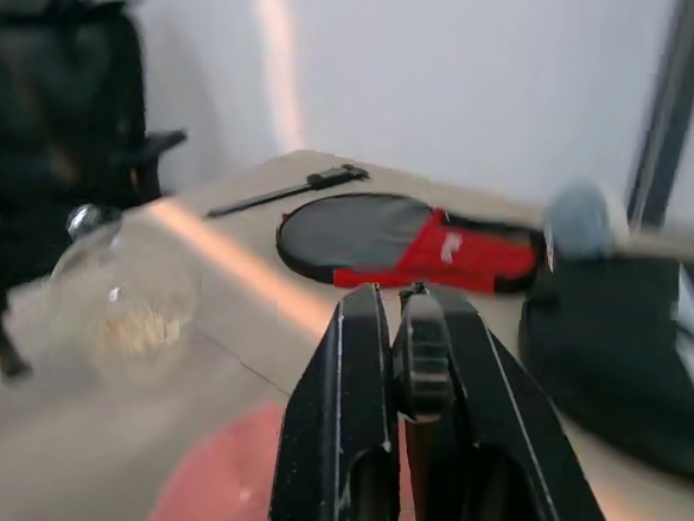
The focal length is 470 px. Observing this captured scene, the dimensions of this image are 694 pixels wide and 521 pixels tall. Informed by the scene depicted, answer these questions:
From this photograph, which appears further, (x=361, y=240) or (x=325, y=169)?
(x=325, y=169)

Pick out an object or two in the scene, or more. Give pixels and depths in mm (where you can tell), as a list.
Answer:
- mug [128,293]
- bowl [211,488]: 244 mm

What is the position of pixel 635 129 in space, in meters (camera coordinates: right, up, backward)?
(0.422, 0.191, -0.676)

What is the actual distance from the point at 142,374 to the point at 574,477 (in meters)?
0.368

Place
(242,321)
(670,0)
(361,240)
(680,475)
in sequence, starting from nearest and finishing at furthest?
1. (680,475)
2. (242,321)
3. (361,240)
4. (670,0)

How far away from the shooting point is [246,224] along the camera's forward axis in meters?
0.591

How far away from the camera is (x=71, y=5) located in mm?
1073

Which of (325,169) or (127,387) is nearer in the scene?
(127,387)

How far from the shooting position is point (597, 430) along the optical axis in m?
0.290

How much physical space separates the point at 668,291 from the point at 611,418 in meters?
0.148

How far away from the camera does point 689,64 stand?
592mm

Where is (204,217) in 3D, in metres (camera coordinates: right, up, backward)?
(-0.189, 0.056, -0.619)

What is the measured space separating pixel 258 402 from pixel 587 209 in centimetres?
33.4

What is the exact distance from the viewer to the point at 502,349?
7.2cm

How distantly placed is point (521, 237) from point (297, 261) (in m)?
0.227

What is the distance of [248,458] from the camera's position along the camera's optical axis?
26.2cm

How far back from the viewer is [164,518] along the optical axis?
0.696 ft

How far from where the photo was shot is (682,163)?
0.631 m
